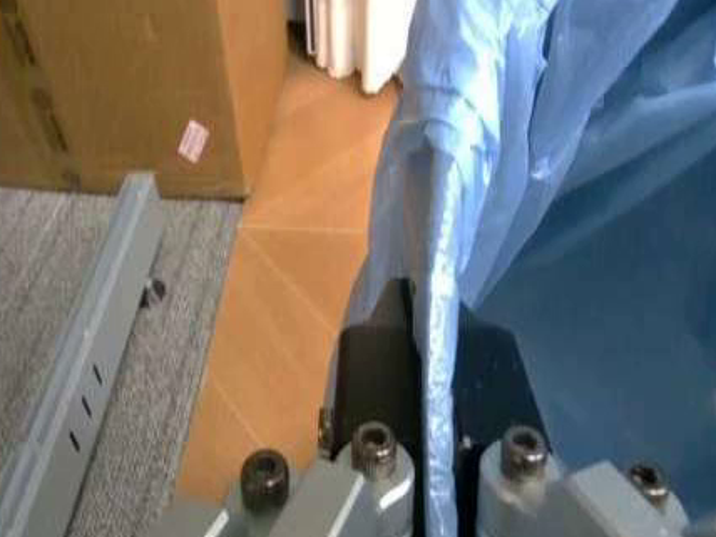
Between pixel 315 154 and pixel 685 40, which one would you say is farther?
pixel 315 154

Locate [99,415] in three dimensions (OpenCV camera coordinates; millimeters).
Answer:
(-263, 113, 550)

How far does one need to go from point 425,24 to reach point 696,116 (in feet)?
0.348

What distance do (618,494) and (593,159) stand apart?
127 millimetres

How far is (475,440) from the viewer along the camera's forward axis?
0.303 ft

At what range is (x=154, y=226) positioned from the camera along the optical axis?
2.259ft

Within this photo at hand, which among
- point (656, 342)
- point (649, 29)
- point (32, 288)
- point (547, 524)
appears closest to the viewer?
point (547, 524)

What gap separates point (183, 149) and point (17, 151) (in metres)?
0.240

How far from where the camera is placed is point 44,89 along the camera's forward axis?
0.724 metres

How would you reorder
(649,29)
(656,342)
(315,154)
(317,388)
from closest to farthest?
(649,29), (656,342), (317,388), (315,154)

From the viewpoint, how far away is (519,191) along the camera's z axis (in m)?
0.161

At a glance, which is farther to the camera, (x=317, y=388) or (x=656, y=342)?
(x=317, y=388)

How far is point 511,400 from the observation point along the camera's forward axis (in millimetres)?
100

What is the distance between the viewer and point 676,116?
168mm

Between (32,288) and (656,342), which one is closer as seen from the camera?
(656,342)

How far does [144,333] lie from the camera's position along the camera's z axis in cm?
66.7

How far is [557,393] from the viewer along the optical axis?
0.831 ft

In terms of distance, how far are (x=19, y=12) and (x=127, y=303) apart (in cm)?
30.4

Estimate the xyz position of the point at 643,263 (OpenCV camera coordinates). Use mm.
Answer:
(115, -1, 214)

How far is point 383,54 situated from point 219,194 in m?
0.361

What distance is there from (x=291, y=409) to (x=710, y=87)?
0.504 m

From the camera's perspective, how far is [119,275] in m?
0.597

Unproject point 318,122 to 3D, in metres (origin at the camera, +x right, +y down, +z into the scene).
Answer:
(-0.065, -0.184, 0.933)
